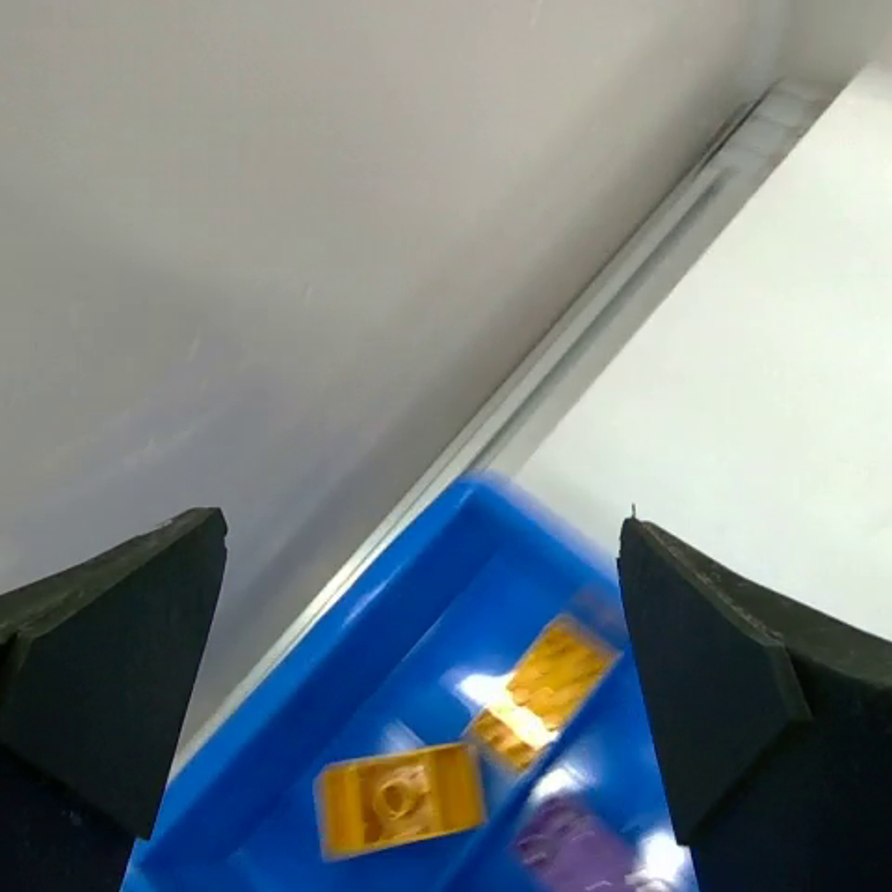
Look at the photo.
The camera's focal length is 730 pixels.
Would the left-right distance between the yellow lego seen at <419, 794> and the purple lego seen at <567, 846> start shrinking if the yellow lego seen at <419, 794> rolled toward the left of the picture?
no
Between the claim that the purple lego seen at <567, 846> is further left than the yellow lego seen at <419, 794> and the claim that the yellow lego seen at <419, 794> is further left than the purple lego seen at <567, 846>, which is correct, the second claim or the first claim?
the second claim
